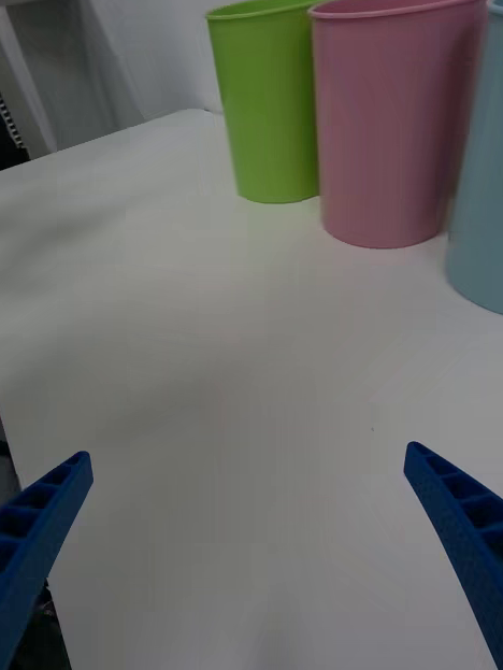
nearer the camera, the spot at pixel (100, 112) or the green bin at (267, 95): the green bin at (267, 95)
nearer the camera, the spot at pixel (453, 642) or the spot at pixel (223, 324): the spot at pixel (453, 642)
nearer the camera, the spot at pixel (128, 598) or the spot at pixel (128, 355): the spot at pixel (128, 598)
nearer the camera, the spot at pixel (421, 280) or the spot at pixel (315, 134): the spot at pixel (421, 280)
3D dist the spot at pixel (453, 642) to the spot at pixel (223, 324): 299 mm
